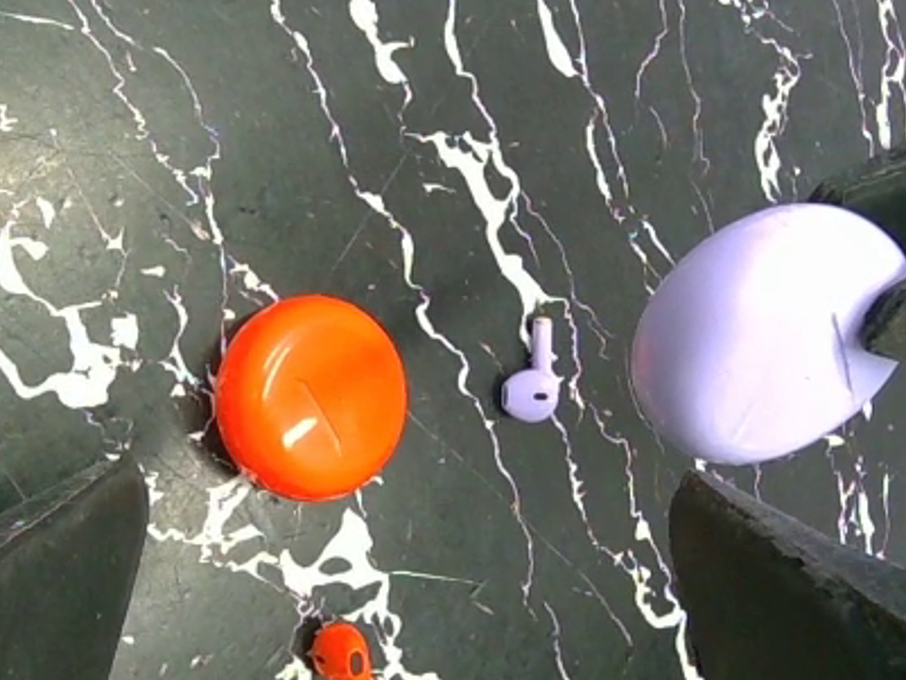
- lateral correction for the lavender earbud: right
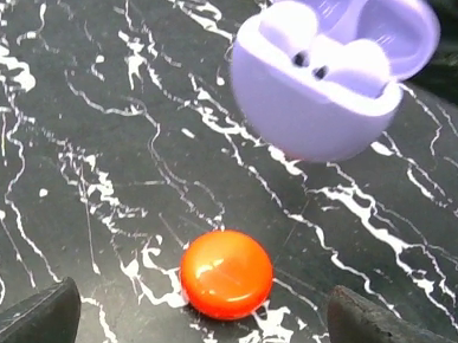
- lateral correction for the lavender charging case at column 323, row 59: right
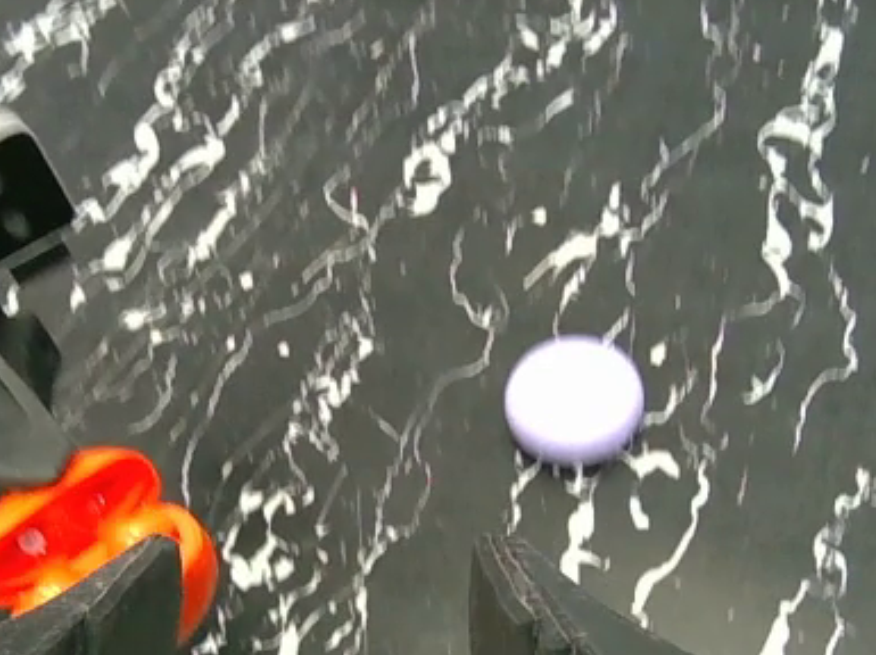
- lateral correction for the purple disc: right
